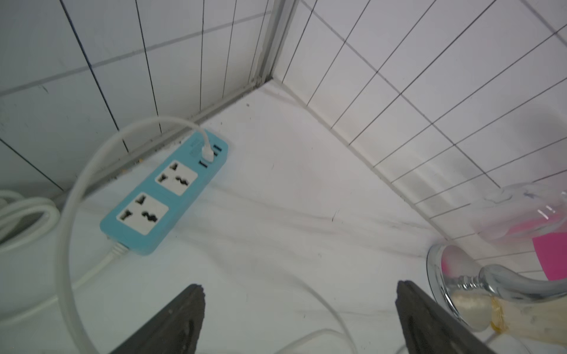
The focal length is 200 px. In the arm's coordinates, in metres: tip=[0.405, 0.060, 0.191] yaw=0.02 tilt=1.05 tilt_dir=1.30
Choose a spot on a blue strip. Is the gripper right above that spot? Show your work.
Blue strip: at (165, 196)
Spot straight below the gripper: (223, 293)
Offset right in the picture ≈ -0.085 m
Offset up in the picture ≈ 0.095 m
Picture right, in the arm's axes = (cos(yaw), sin(yaw)) = (cos(0.02), sin(0.02)) = (1.000, 0.020)
Picture up, in the arm's axes = (-sin(yaw), cos(yaw)) = (-0.020, 1.000)
Move = offset right × picture right + offset up × picture up = -0.085 × (1.000, 0.020) + 0.095 × (-0.020, 1.000) = (-0.087, 0.093) m
Goal = tip + move = (0.405, 0.060) + (-0.087, 0.093) = (0.318, 0.153) m
Length of the move = √((-0.087)² + 0.093²) = 0.127 m
Lined up (within 0.02 m)? 0.127 ≥ 0.02, so no
